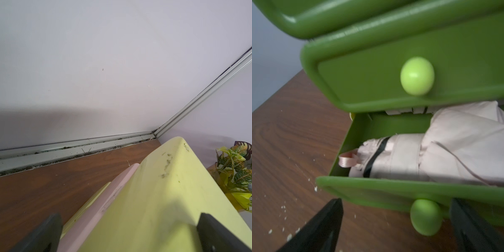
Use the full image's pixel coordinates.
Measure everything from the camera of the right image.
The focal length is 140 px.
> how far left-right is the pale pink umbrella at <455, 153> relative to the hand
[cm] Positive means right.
5.0
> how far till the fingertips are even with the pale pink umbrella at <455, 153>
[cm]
2.4
